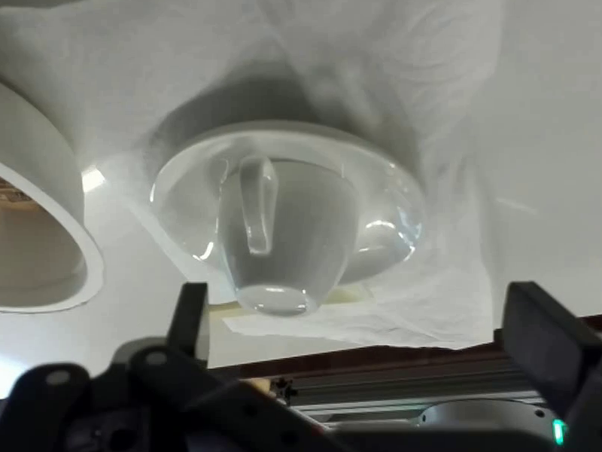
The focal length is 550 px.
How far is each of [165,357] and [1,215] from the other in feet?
0.669

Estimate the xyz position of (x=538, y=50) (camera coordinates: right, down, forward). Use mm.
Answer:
(74, -55, 181)

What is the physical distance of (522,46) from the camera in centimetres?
18.0

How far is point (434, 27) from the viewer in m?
0.174

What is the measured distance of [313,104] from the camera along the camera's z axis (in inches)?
8.00

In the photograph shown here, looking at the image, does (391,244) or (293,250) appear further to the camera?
(391,244)

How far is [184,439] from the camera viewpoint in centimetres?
9.6

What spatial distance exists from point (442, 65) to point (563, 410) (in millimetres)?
110

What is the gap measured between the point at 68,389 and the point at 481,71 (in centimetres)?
15.9

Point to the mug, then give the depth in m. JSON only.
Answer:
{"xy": [297, 218], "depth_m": 0.214}

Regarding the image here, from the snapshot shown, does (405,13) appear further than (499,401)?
No

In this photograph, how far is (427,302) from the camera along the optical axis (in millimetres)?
319

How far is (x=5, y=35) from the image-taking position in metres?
0.184

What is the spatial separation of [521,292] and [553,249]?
5.23 inches

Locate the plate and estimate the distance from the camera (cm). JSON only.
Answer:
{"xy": [390, 181], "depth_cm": 21.9}

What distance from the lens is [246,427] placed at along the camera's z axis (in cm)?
8.7

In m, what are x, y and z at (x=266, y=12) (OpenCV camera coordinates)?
(-0.011, -0.067, 0.172)

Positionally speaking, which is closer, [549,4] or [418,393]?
[549,4]

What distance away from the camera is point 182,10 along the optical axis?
6.81 inches
